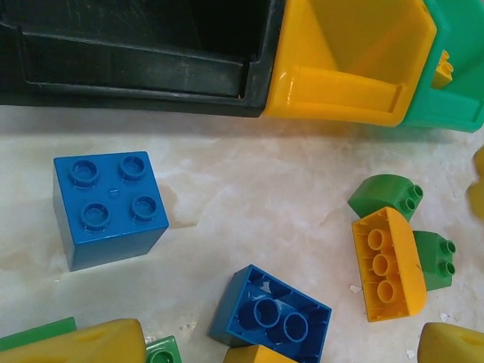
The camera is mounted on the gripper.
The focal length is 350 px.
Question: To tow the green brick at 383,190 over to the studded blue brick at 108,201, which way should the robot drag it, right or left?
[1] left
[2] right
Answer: [1]

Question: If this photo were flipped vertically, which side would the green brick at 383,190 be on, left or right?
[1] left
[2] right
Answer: [2]

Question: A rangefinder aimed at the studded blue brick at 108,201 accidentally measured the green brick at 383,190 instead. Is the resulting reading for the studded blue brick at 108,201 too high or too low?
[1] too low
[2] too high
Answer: [2]

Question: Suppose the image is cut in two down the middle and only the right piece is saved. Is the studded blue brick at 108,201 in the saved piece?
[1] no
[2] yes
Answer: [1]

